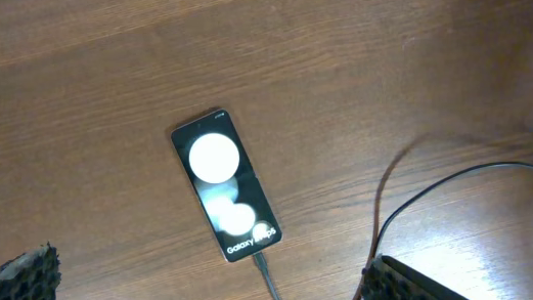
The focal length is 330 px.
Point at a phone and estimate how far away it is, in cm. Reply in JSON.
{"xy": [208, 143], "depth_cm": 37.7}
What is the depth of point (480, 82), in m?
0.388
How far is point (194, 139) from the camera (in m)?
0.379
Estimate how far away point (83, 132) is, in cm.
38.4
